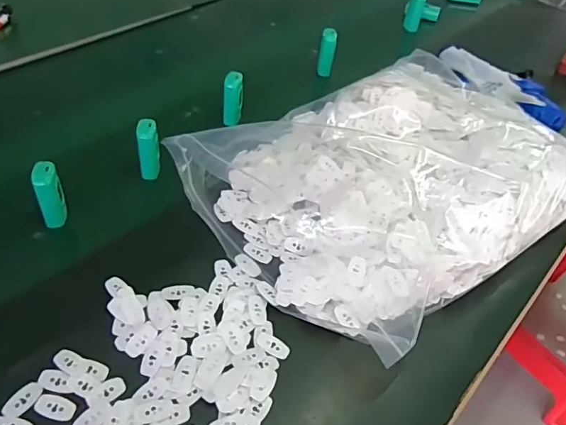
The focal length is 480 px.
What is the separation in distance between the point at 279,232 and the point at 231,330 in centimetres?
13.0

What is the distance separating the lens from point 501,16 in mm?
1208

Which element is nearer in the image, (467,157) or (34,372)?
(34,372)

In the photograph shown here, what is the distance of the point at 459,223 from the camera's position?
0.502m

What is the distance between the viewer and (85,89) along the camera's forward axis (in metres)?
0.724

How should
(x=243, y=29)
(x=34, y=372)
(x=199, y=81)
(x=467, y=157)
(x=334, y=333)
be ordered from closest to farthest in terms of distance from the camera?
(x=34, y=372) < (x=334, y=333) < (x=467, y=157) < (x=199, y=81) < (x=243, y=29)

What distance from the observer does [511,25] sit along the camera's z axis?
121.6cm

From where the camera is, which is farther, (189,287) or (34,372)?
(189,287)

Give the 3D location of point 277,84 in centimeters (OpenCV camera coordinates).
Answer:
(-1.0, -20.8, 79.5)

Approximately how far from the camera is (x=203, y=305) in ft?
1.469

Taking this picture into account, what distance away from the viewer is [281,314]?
0.452 metres

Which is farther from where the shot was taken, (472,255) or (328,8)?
(328,8)

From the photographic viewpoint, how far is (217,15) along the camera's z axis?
913 mm

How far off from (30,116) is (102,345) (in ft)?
1.309

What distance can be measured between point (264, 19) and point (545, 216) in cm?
61.4

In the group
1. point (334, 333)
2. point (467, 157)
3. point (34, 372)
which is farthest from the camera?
point (467, 157)

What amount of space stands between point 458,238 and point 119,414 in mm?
354

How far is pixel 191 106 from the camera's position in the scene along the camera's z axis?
2.315 feet

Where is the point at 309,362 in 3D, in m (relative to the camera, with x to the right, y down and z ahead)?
(0.023, 0.133, 0.429)

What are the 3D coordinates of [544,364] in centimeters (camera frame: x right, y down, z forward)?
(59.0, 34.4, 111.6)

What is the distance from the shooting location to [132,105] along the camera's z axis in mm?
705

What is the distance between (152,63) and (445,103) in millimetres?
462

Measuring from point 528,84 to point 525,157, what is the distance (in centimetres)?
31.8
